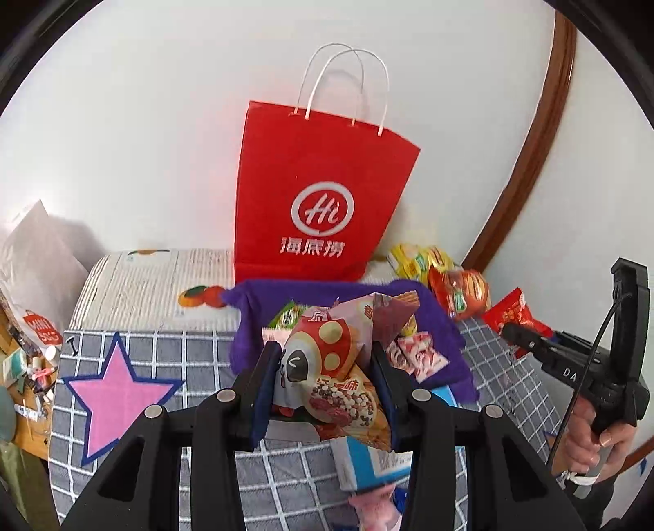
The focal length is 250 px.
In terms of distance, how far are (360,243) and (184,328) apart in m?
0.289

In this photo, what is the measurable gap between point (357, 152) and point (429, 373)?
328 millimetres

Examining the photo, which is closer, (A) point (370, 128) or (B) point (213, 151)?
(B) point (213, 151)

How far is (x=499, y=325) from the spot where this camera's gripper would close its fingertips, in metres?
0.195

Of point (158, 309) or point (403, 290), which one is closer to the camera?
point (158, 309)

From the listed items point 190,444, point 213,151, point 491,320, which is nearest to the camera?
point 190,444

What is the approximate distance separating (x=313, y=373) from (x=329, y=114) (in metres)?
0.371

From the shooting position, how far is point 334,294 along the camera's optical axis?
1.316ft

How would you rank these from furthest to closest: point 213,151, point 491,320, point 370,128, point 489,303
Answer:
point 489,303
point 370,128
point 213,151
point 491,320

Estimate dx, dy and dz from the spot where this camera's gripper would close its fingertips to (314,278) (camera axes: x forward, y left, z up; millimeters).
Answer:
(282, 12, 43)

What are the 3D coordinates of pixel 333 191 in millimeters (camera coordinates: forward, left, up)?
(302, -14, 116)

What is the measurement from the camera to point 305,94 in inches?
11.71

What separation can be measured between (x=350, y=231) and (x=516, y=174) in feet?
1.868

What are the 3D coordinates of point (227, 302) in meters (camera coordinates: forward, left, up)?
(0.337, 0.135, -0.026)

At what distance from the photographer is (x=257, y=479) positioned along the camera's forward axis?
199mm

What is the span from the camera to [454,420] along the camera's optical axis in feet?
0.210

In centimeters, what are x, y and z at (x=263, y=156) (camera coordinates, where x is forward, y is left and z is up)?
(24.7, 6.5, 14.1)

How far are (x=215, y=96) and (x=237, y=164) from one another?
0.121 metres

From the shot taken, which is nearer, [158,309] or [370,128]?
[158,309]

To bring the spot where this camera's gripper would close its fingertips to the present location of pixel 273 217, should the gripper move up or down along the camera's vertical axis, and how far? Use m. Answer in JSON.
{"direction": "up", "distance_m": 0.120}

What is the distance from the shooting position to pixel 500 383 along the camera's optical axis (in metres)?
0.364

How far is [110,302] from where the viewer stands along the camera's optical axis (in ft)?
0.952

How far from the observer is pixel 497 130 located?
1.330ft

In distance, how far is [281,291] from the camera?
0.372 meters

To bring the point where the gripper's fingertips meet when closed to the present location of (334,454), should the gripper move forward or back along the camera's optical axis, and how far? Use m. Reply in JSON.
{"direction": "forward", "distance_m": 0.106}

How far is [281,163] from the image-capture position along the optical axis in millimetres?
260

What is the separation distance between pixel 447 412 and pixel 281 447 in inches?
9.45
